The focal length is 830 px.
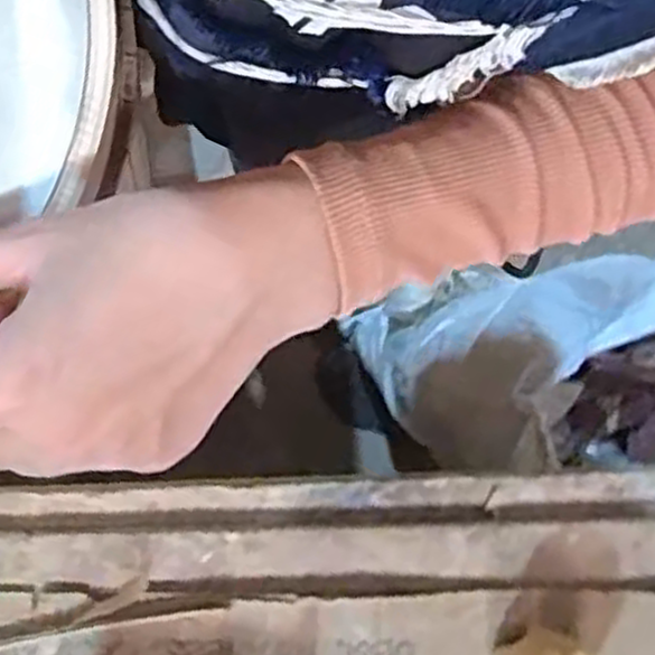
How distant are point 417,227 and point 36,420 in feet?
0.410

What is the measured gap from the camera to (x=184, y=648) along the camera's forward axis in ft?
1.702

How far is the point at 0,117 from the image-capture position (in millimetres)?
277

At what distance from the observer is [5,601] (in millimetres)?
504

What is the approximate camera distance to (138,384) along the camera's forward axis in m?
0.238

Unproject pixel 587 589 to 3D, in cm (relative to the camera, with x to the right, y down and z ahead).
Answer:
(15.0, 15.2, 56.7)

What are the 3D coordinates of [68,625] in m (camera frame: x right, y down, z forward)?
(-0.154, 0.173, 0.504)

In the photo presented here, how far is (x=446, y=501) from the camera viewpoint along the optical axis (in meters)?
0.573

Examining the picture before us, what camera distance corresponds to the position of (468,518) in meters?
0.567

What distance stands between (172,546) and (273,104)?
287 millimetres

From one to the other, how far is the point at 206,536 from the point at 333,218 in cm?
33.2

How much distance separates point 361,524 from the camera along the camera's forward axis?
21.89 inches

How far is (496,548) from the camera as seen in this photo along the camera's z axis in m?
0.558

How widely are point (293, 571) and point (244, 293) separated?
13.11 inches

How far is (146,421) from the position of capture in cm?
24.7

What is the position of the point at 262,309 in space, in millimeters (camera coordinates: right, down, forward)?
(-20, -6, 248)

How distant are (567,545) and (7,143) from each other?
0.431 m

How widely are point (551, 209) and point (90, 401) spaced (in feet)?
0.516
